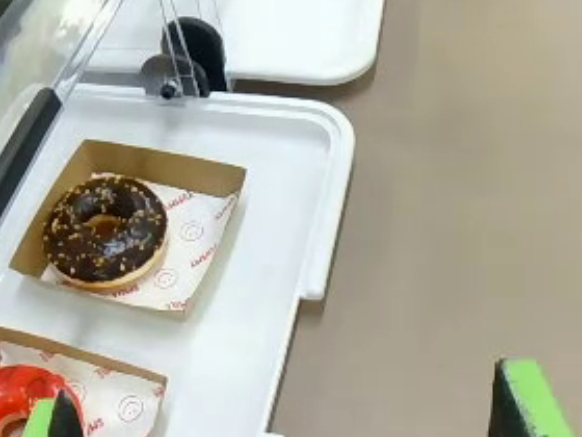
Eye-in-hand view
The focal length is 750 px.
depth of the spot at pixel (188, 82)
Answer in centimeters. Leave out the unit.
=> 59.5
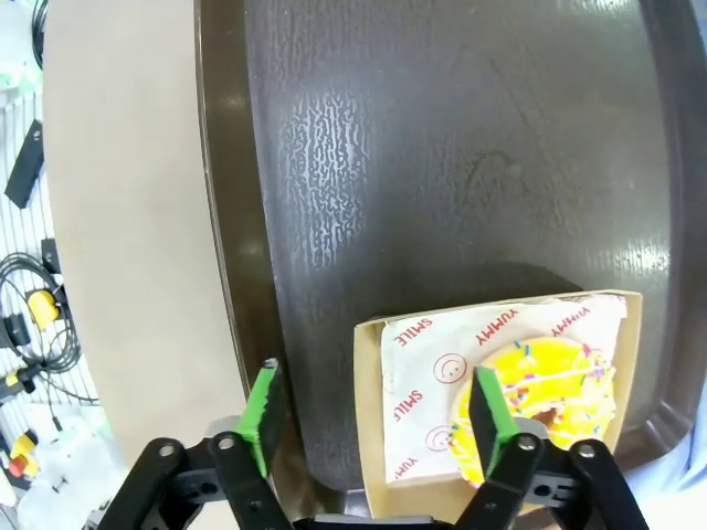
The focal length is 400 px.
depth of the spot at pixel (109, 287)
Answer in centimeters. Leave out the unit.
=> 41.6
